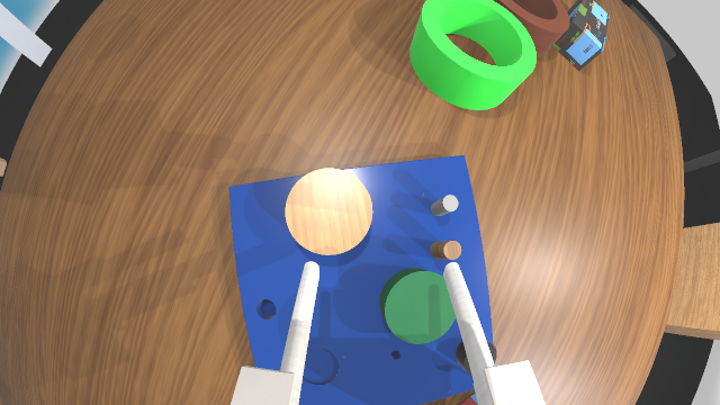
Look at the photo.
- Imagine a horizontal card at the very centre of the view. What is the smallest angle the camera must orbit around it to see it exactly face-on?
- 10 deg
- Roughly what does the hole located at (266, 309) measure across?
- 0.014 meters
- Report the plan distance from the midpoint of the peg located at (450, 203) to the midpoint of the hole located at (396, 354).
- 0.104 meters
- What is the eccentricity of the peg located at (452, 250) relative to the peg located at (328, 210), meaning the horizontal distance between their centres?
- 0.075 meters
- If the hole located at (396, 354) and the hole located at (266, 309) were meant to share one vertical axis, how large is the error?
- 0.092 meters
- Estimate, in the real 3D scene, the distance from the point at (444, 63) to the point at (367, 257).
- 0.149 meters
